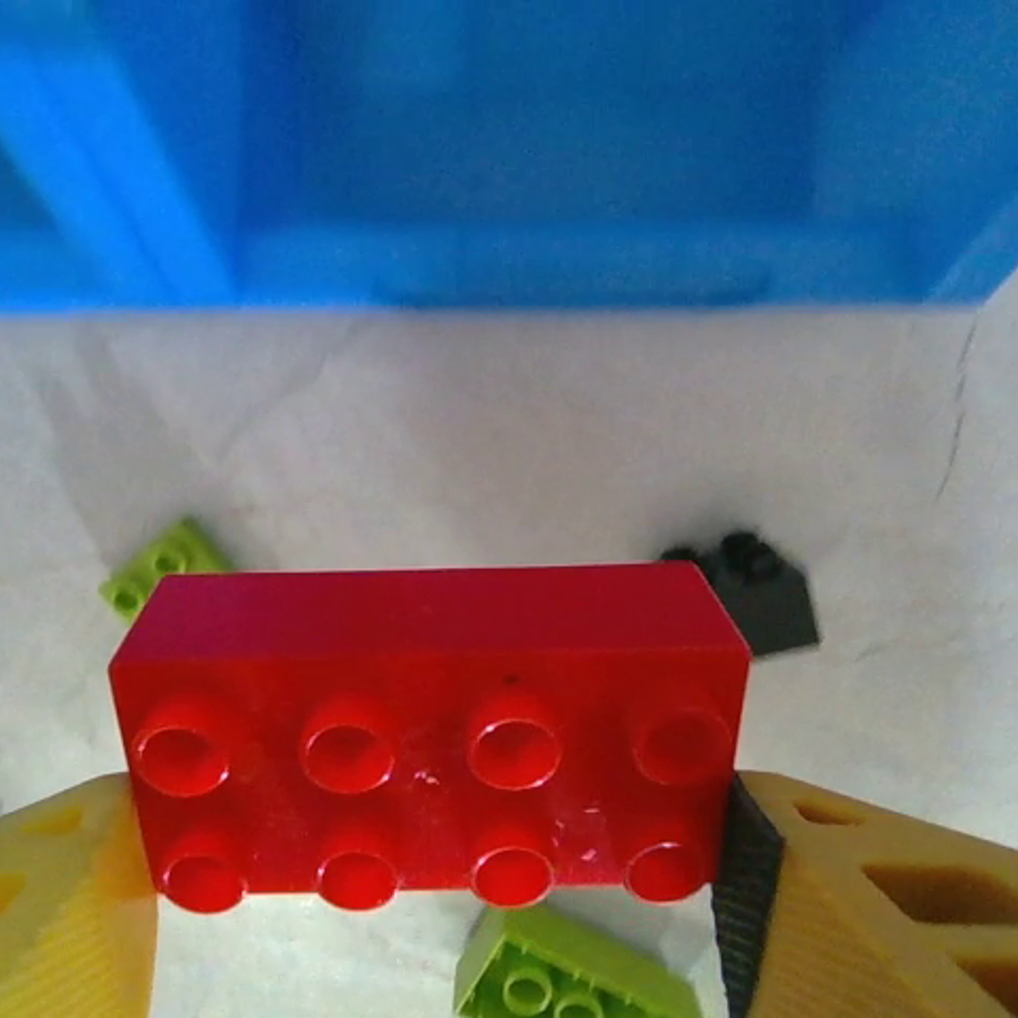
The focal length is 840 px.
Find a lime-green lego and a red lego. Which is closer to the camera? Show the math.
Lime-green lego: pixel (533, 963), depth ~ 23.2 cm
Red lego: pixel (505, 732), depth ~ 8.2 cm
Compare the depths: 8.2 < 23.2
Closer: red lego
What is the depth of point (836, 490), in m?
0.216
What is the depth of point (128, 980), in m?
0.088
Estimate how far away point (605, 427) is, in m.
0.218
